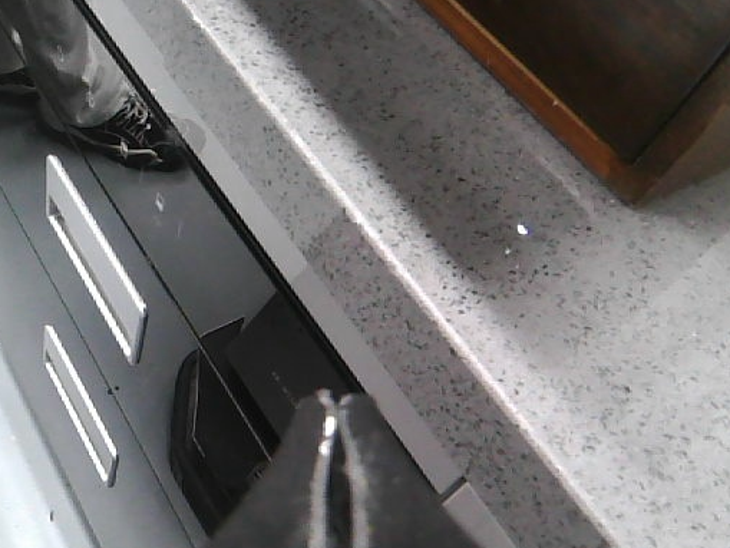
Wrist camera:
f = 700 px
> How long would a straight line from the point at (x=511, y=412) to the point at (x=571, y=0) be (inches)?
7.0
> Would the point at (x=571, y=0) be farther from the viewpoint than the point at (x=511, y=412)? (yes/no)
Yes.
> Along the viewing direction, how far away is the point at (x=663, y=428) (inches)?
9.0
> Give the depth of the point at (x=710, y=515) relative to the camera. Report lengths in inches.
8.4
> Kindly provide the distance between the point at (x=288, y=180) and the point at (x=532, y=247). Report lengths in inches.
3.8
